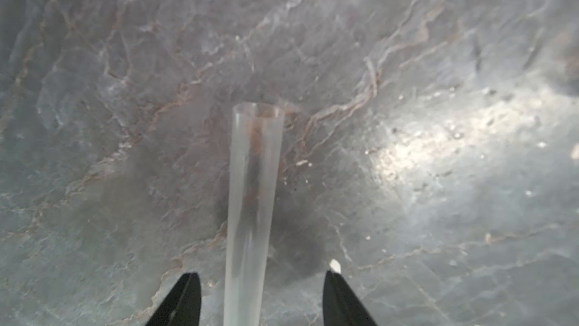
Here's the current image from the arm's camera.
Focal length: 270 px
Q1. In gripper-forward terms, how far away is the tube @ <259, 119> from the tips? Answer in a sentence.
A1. To be level with the tube @ <259, 119>, the gripper must still advance 0.8 inches.

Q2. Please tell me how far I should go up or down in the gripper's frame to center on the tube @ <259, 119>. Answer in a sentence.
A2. The up/down offset of the tube @ <259, 119> from the tool axis, in the tool frame, is 2.0 inches up.

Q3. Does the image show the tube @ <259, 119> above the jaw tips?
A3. Yes.

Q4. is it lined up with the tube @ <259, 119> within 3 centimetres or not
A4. No

